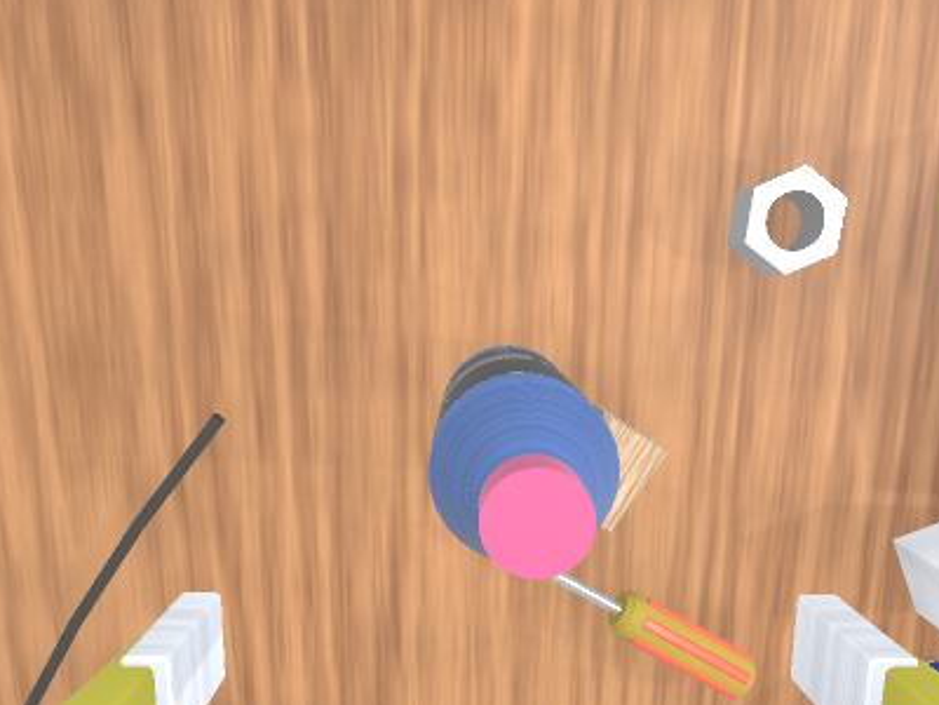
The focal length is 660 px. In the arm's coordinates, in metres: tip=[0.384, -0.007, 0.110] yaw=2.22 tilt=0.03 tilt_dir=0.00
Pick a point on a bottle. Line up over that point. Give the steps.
Bottle: pixel (531, 487)
Spot straight below the gripper: (499, 546)
Offset right in the image: about 0.007 m
Offset up in the image: about 0.016 m
Image right, in the arm's axes = (cos(yaw), sin(yaw)) = (cos(2.22), sin(2.22)) = (-0.605, 0.797)
Image up, in the arm's axes = (-sin(yaw), cos(yaw)) = (-0.797, -0.605)
Move = offset right * image right + offset up * image up = 0.007 * (-0.605, 0.797) + 0.016 * (-0.797, -0.605) = (-0.017, -0.004) m
Goal = tip + move = (0.384, -0.007) + (-0.017, -0.004) = (0.367, -0.011) m
Distance to move = sqrt((-0.017)^2 + (-0.004)^2) = 0.017 m
Lined up already (within 0.02 m)? 0.017 < 0.02, so yes
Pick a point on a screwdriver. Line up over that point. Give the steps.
Screwdriver: pixel (672, 640)
Spot straight below the gripper: (499, 546)
Offset right in the image: about 0.086 m
Offset up in the image: about -0.097 m
Image right, in the arm's axes = (cos(yaw), sin(yaw)) = (cos(2.22), sin(2.22)) = (-0.605, 0.797)
Image up, in the arm's axes = (-sin(yaw), cos(yaw)) = (-0.797, -0.605)
Move = offset right * image right + offset up * image up = 0.086 * (-0.605, 0.797) + (-0.097) * (-0.797, -0.605) = (0.025, 0.127) m
Goal = tip + move = (0.384, -0.007) + (0.025, 0.127) = (0.409, 0.120) m
Distance to move = sqrt(0.025^2 + 0.127^2) = 0.129 m
Lined up already (within 0.02 m)? 0.129 >= 0.02, so no
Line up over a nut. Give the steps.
Nut: pixel (813, 222)
Spot straight below the gripper: (499, 546)
Offset right in the image: about 0.139 m
Offset up in the image: about 0.092 m
Image right, in the arm's axes = (cos(yaw), sin(yaw)) = (cos(2.22), sin(2.22)) = (-0.605, 0.797)
Image up, in the arm's axes = (-sin(yaw), cos(yaw)) = (-0.797, -0.605)
Move = offset right * image right + offset up * image up = 0.139 * (-0.605, 0.797) + 0.092 * (-0.797, -0.605) = (-0.157, 0.055) m
Goal = tip + move = (0.384, -0.007) + (-0.157, 0.055) = (0.227, 0.048) m
Distance to move = sqrt((-0.157)^2 + 0.055^2) = 0.166 m
Lined up already (within 0.02 m)? 0.166 >= 0.02, so no
